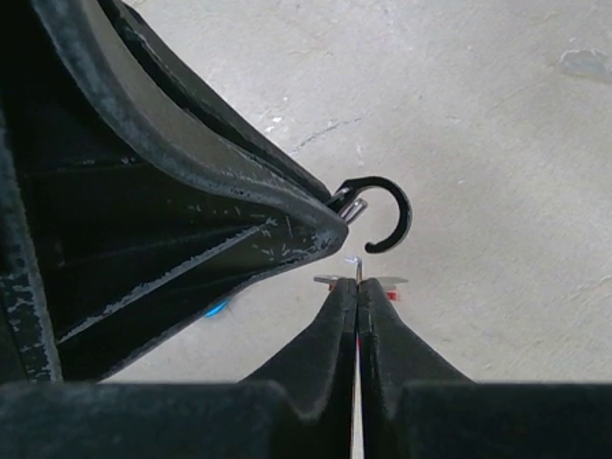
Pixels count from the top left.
Q1. Tell me how far into the scene the point at 86,349 sits, measured from the camera. Report lengths in metres.
A1. 0.114 m

Q2. Quick one: depth of the point at 172,4 in metres?
A2. 0.260 m

Q3. what depth is the point at 32,379 at
Report lengths in metres.
A3. 0.098 m

Q4. quick check: the point at 390,170 or the point at 146,90 closer to cam?
A4. The point at 146,90

Q5. Any idea how far the point at 172,4 is from the point at 558,294 in metres?
A5. 0.221 m

Q6. From where this photo was taken, how far away is the point at 558,294 in metres?
A6. 0.223 m

Q7. Quick one: depth of the point at 224,67 in metres?
A7. 0.254 m

